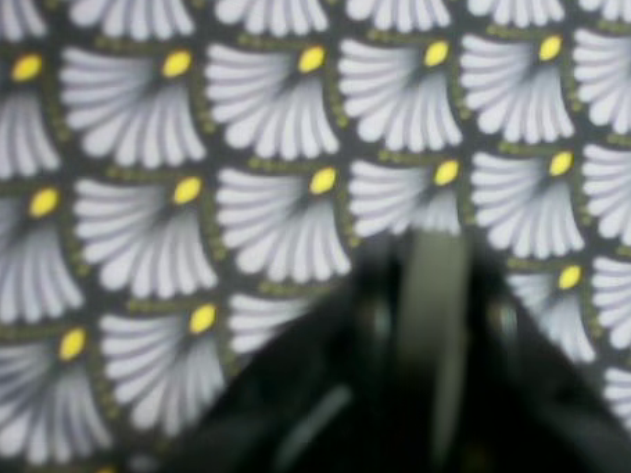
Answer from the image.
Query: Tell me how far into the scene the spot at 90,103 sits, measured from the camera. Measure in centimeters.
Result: 16.7
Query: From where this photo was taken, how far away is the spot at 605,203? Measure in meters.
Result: 0.178
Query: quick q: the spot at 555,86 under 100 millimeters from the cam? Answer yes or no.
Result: No.
